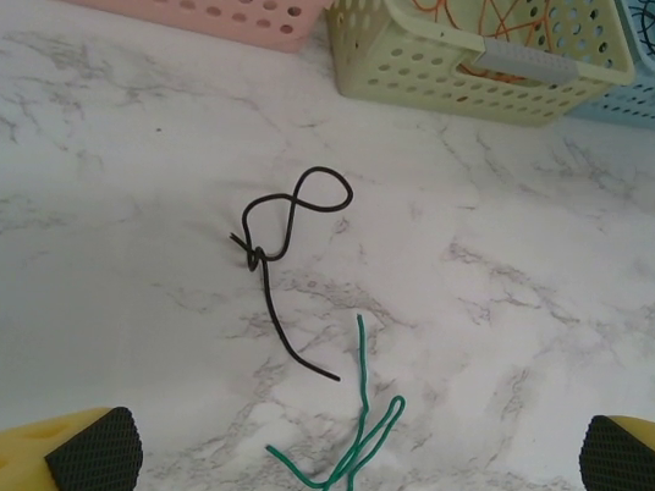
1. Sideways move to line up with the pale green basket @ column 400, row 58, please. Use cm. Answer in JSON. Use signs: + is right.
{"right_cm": 2.1}
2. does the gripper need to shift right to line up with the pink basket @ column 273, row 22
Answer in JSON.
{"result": false}
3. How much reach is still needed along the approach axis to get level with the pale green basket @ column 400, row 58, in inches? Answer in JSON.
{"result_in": 9.8}
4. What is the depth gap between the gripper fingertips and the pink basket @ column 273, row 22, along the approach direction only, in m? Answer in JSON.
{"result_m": 0.258}
